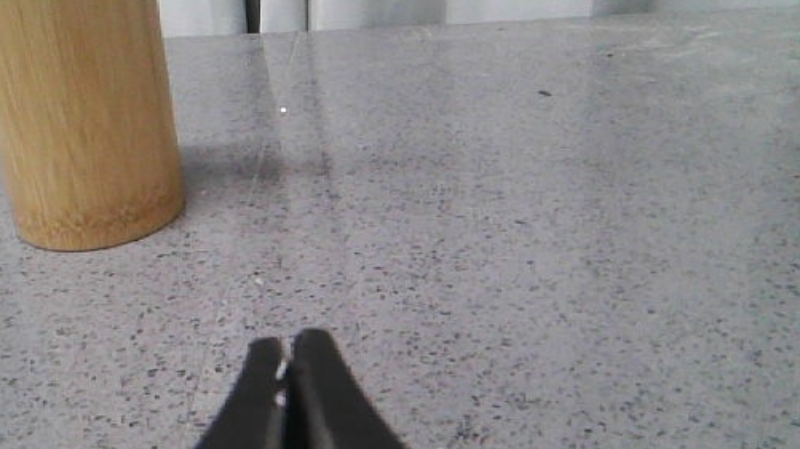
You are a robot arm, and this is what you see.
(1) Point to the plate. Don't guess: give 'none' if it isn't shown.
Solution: none
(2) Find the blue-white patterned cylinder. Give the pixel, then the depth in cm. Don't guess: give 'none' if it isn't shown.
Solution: none
